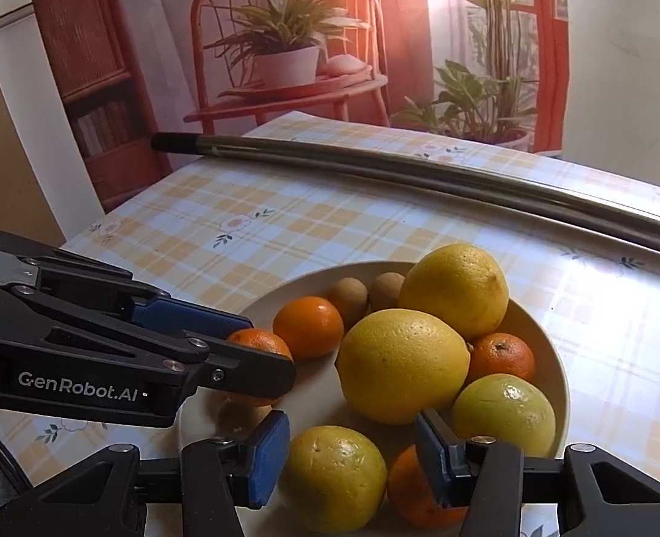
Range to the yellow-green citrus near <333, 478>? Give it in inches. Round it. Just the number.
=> 6
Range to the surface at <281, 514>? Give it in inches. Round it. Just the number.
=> 7
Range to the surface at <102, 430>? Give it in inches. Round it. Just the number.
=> 10
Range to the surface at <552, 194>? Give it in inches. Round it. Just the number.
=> 13
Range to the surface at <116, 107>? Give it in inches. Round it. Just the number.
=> 36
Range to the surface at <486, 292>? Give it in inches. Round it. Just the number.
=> 9
